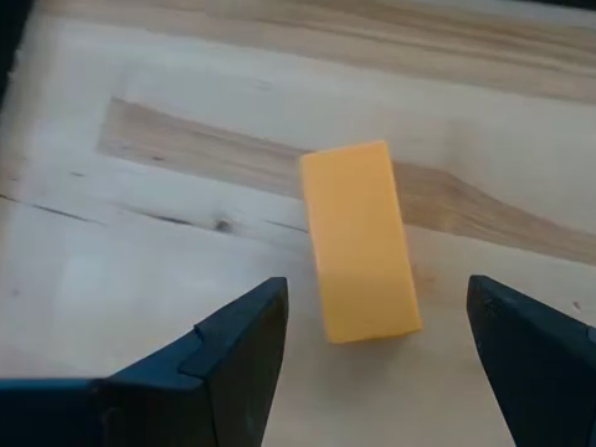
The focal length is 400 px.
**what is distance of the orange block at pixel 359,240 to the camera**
0.125 meters

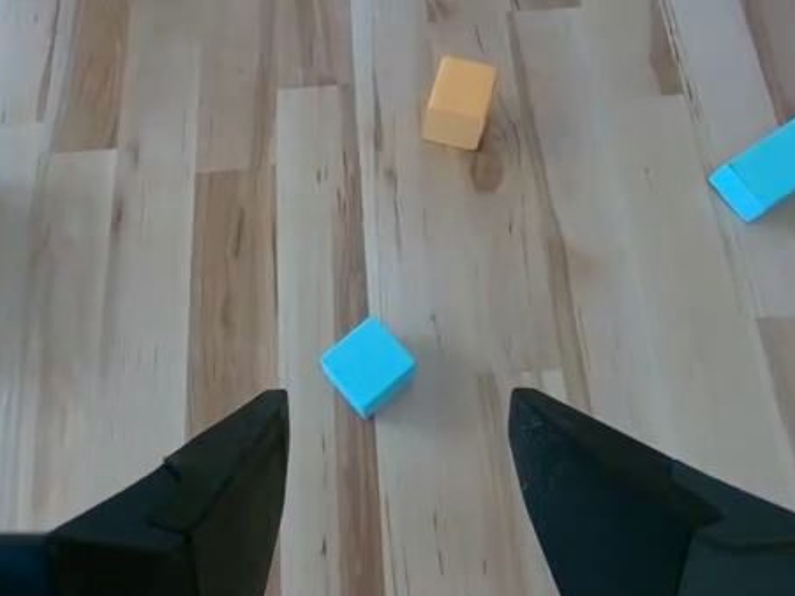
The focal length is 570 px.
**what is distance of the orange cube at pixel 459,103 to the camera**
0.275 meters

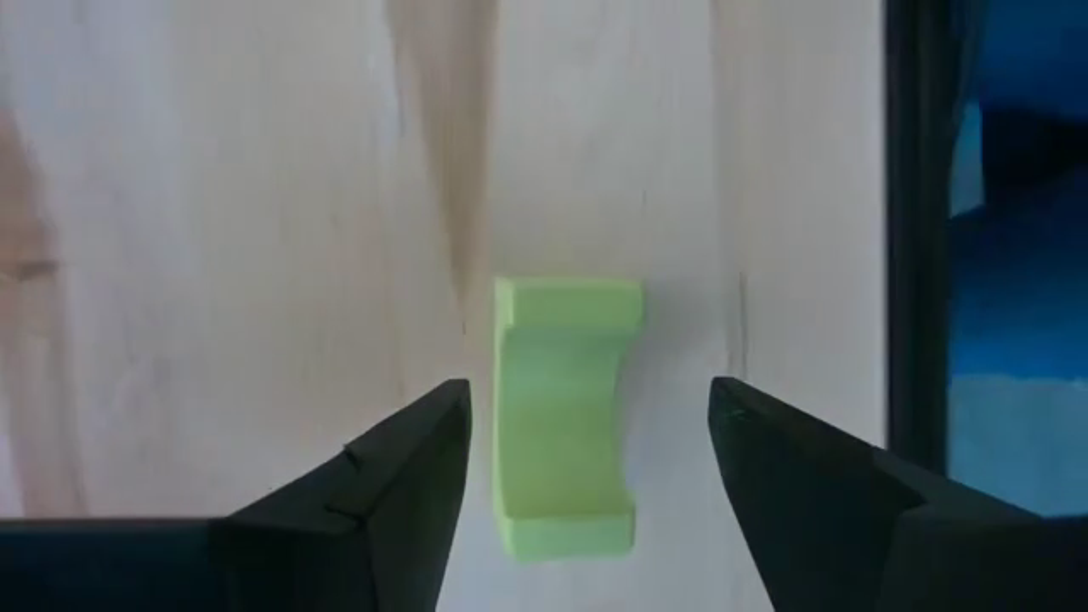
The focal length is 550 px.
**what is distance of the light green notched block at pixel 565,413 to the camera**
0.137 meters

